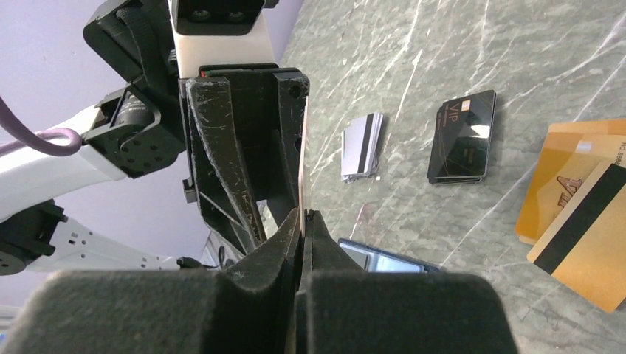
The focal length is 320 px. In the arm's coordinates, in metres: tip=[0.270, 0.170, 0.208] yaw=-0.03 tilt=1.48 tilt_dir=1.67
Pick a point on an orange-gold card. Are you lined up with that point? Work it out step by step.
Orange-gold card: at (579, 250)
Spot straight below the gripper: (513, 278)
Gap right in the image ≈ 0.052 m
Gap up in the image ≈ 0.007 m
Image right, in the arm's axes = (cos(yaw), sin(yaw)) = (cos(-0.03), sin(-0.03)) = (1.000, -0.030)
Image up, in the arm's axes = (-sin(yaw), cos(yaw)) = (0.030, 1.000)
Move = gap right × image right + gap up × image up = 0.052 × (1.000, -0.030) + 0.007 × (0.030, 1.000) = (0.052, 0.005) m
Target = tip + move = (0.270, 0.170) + (0.052, 0.005) = (0.322, 0.175) m
Length of the move = √(0.052² + 0.005²) = 0.052 m
Lined up (within 0.02 m)? 0.052 ≥ 0.02, so no
